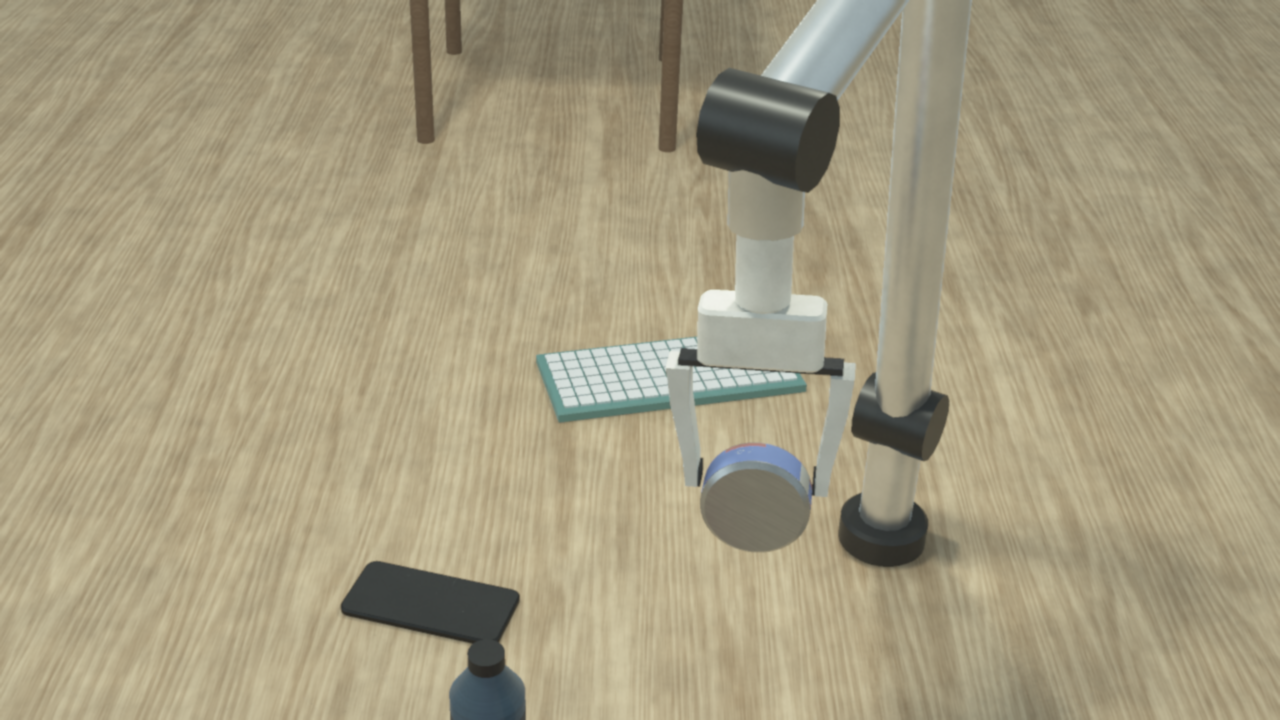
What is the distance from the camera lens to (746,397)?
5.699ft

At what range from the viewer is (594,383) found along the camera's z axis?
1729 mm

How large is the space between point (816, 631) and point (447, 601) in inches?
13.99

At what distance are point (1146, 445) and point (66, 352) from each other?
4.195 feet

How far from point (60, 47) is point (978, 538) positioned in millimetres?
1885

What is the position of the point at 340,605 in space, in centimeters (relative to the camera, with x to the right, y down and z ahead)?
(-28.7, 23.5, 141.2)

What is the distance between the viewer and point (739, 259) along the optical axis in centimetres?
103.4

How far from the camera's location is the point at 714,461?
1142mm

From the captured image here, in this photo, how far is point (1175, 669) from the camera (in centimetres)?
138.5

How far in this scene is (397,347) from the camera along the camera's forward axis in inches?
71.33

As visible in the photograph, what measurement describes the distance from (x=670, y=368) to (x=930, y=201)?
311mm

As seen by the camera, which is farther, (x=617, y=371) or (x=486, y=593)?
(x=617, y=371)

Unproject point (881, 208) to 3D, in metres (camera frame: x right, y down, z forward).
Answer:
(0.356, -0.223, 2.174)

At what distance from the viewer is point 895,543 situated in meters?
1.476

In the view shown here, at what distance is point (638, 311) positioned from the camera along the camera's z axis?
190.3 centimetres

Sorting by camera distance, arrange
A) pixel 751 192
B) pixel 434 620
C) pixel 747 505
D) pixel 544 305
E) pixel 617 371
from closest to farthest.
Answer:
pixel 751 192 < pixel 747 505 < pixel 434 620 < pixel 617 371 < pixel 544 305

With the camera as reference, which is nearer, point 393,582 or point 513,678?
point 513,678
